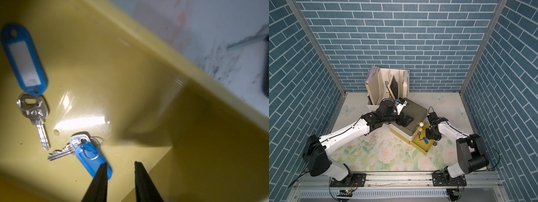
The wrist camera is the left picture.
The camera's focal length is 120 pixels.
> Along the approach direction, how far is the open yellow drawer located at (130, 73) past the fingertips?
Along the tool axis, the open yellow drawer located at (130, 73) sits beyond the tool tip by 2.8 centimetres.
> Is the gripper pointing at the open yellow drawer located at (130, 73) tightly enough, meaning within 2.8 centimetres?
nope
